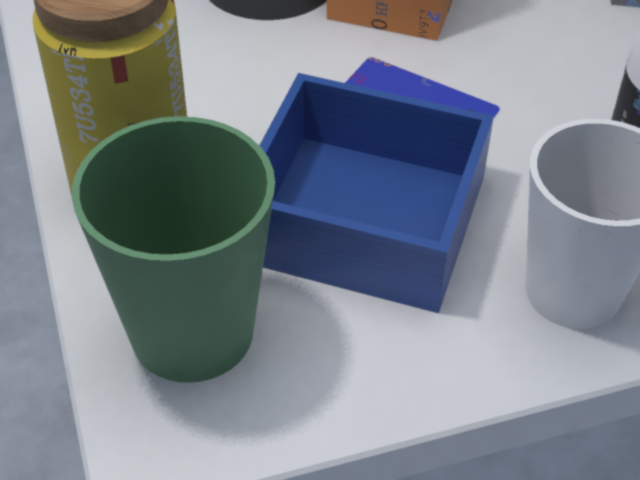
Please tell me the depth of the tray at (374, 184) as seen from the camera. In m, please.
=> about 0.590 meters
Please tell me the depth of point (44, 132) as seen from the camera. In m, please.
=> about 0.620 meters
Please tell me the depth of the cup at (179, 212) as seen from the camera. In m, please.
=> about 0.513 meters
